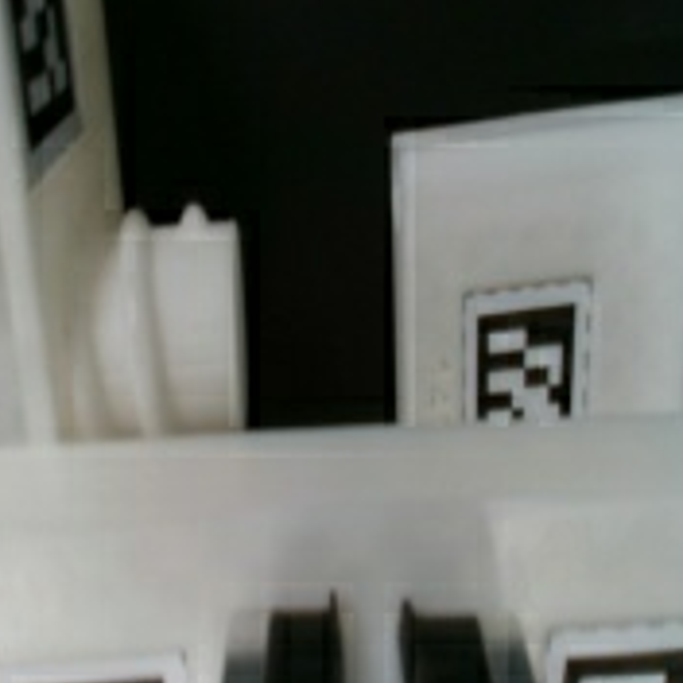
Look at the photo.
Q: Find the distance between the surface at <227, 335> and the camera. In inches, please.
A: approx. 3.8 in
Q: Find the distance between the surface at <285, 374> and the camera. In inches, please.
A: approx. 5.4 in
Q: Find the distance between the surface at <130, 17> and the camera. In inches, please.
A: approx. 4.7 in
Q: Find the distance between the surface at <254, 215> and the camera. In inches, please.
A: approx. 5.1 in
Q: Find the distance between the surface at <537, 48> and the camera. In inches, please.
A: approx. 5.0 in
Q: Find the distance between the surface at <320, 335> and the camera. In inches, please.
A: approx. 5.3 in
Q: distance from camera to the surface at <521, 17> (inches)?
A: approx. 4.9 in
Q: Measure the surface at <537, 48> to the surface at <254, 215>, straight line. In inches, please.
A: approx. 2.4 in
